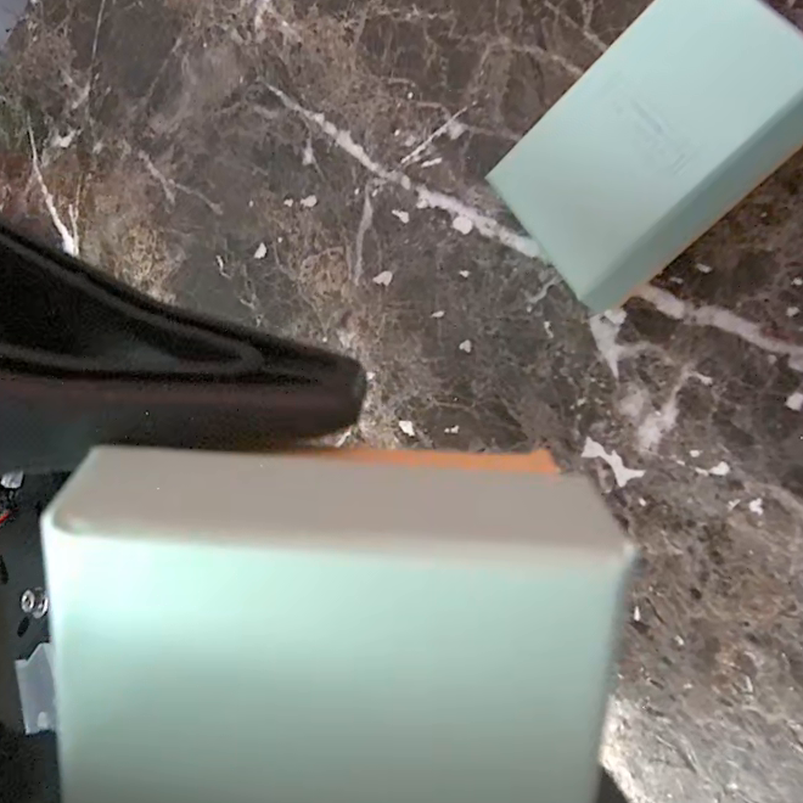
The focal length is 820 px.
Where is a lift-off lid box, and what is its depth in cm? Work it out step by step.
Location: (335, 668)
Edge pixels: (59, 751), (599, 751)
Size in pixels = 599 - 59 = 540 px
Actual size ~ 5.0 cm
Distance = focal length * actual size / size in pixels = 820 * 5.0 / 540 = 7.6 cm
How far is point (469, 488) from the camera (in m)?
0.081
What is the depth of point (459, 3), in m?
0.314
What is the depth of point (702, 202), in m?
0.217
